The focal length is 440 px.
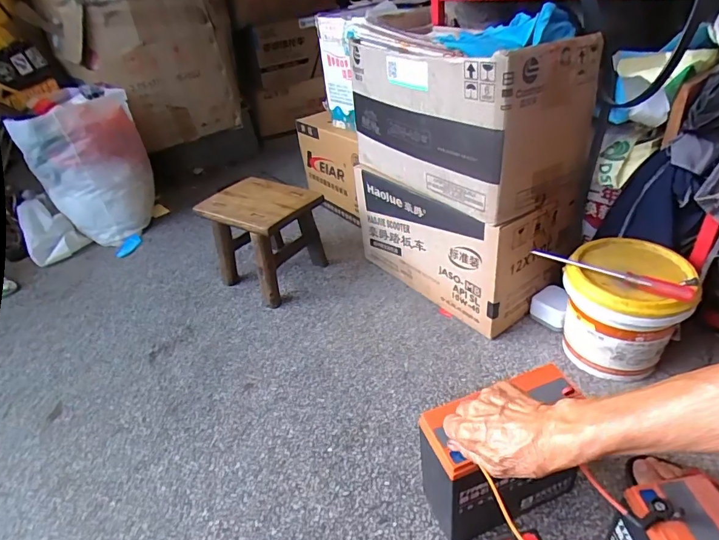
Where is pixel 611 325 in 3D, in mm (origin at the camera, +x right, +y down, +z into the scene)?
(375, 82, 646)

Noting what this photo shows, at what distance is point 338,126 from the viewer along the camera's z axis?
3.884 feet

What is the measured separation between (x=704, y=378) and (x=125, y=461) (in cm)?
76.1

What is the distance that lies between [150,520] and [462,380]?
0.509m

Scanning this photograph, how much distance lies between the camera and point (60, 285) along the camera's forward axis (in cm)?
118.8

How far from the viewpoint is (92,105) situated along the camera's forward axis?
4.049ft

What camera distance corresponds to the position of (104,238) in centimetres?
134.8

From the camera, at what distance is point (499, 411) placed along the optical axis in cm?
39.6

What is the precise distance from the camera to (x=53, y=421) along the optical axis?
2.580 feet

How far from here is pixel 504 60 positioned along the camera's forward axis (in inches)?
21.94

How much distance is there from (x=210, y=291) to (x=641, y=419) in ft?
3.078

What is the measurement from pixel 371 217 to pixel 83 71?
3.735ft

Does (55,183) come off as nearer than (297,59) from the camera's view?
Yes

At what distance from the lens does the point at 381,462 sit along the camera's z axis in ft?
2.091

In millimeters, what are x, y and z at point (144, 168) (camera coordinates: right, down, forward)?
(-684, -325, 1409)

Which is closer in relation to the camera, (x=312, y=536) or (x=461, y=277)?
(x=312, y=536)

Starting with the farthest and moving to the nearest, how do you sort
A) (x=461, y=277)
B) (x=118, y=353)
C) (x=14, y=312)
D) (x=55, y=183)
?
1. (x=55, y=183)
2. (x=14, y=312)
3. (x=118, y=353)
4. (x=461, y=277)

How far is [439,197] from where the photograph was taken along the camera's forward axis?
76.8 cm

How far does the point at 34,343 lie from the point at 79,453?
15.55 inches

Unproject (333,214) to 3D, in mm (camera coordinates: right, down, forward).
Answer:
(-76, -164, 1306)

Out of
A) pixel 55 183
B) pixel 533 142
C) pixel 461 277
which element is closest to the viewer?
pixel 533 142

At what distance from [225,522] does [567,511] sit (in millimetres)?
448

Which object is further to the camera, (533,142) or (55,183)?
(55,183)
